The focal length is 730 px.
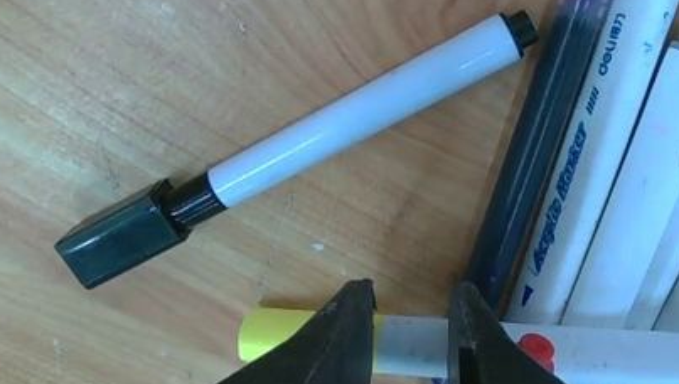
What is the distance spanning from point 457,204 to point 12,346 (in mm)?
106

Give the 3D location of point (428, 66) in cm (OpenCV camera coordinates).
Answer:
(1.8, -2.4, 14.0)

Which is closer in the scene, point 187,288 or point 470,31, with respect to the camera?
point 470,31

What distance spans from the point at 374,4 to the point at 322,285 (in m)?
0.063

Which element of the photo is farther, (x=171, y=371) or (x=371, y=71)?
(x=171, y=371)

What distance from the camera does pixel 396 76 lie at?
0.466 feet

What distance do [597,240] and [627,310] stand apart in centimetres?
1.7

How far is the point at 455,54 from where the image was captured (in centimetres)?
13.9

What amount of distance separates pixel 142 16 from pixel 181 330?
0.229 feet

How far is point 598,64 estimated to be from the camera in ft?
0.455

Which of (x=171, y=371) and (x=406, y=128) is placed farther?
(x=171, y=371)

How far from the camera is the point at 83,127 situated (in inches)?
6.18

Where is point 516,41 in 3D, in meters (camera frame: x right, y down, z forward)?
(0.035, -0.029, 0.139)

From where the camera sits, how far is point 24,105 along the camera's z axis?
6.16 inches

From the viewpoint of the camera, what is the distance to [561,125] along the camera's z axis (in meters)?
0.141

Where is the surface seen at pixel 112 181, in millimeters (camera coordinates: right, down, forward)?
(-47, -2, 160)

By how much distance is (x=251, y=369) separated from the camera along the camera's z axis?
9.8 cm

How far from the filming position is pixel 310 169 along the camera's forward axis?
157 mm

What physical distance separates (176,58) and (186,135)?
1.6cm

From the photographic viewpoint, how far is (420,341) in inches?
5.85

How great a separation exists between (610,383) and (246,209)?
8.5cm
